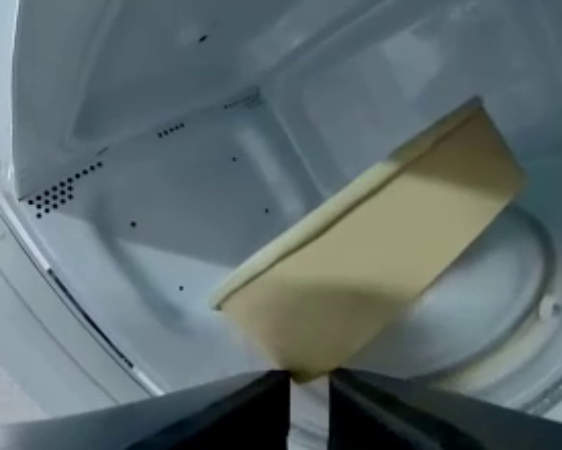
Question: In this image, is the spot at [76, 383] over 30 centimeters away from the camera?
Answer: Nope.

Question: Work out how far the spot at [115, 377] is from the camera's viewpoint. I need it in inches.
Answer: 7.9 inches.

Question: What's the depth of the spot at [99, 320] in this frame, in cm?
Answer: 20.1 centimeters.

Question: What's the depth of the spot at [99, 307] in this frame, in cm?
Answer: 20.3 centimeters.

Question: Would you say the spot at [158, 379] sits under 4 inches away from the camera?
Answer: Nope.

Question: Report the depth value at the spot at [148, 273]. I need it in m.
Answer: 0.239 meters.

